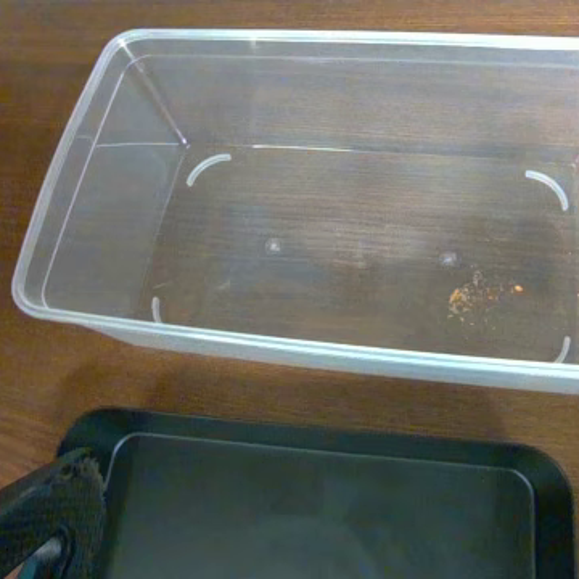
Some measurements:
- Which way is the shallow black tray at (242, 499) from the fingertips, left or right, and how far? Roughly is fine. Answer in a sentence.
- Laterally, the shallow black tray at (242, 499) lies away from the gripper tips by 3 inches left.
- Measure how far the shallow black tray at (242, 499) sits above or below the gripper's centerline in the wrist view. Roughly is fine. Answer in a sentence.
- Aligning the fingers with the shallow black tray at (242, 499), as seen in the wrist camera, takes a vertical move of 7 inches down.
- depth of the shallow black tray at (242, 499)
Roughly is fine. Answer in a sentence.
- Relative to the camera, the shallow black tray at (242, 499) sits at a depth of 12 inches.
